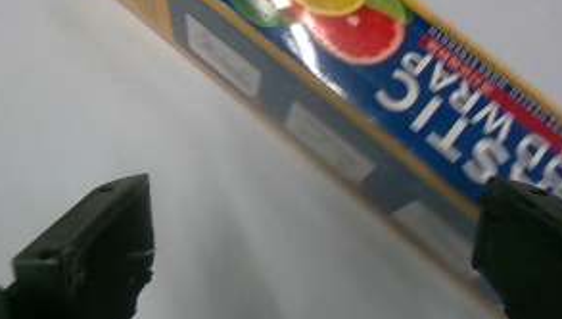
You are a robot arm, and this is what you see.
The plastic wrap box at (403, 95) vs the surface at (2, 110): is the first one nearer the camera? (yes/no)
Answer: Yes.
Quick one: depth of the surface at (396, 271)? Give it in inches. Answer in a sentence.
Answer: The surface at (396, 271) sits 6.6 in from the camera.
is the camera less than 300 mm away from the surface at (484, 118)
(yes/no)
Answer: Yes.
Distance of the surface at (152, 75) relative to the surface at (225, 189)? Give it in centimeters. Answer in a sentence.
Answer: Measured in 3D, the distance from the surface at (225, 189) to the surface at (152, 75) is 6.0 cm.
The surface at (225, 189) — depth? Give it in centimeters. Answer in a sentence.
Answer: Along the camera's viewing axis, the surface at (225, 189) is 16.9 cm out.
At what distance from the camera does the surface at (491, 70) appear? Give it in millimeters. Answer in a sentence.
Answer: Along the camera's viewing axis, the surface at (491, 70) is 141 mm out.
